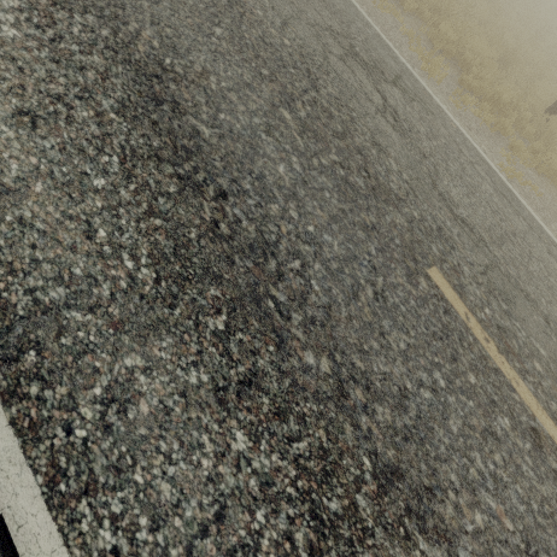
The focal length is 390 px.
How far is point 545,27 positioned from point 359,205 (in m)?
20.0

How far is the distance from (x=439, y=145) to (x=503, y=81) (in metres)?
6.63

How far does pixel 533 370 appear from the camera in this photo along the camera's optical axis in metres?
3.82

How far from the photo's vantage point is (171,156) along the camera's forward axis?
10.6 ft

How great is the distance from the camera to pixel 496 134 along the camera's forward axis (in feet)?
25.4

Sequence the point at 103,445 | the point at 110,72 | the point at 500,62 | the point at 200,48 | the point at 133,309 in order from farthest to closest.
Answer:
the point at 500,62
the point at 200,48
the point at 110,72
the point at 133,309
the point at 103,445

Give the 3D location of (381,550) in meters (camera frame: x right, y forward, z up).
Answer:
(0.64, 2.35, -1.68)

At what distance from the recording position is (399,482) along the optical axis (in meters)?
2.61

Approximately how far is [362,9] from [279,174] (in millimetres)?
6347

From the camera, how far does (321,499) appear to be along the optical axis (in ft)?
7.76

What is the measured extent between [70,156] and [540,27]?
20694mm

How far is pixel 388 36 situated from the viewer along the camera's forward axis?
7.68 m

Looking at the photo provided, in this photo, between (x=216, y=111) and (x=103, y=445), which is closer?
(x=103, y=445)

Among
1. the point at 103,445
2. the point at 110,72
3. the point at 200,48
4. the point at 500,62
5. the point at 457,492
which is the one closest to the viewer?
the point at 103,445

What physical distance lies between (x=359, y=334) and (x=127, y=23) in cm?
365

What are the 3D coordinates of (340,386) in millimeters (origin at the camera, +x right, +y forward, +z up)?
(460, 2793, -787)

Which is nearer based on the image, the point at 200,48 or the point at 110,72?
the point at 110,72

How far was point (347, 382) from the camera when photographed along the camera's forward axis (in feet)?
9.29

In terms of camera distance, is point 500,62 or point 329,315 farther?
point 500,62

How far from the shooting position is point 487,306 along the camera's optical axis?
13.2 feet

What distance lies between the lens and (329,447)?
2543mm

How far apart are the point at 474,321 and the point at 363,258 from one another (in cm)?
137

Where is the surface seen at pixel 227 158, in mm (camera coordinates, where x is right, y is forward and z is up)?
(-443, 3455, 1064)
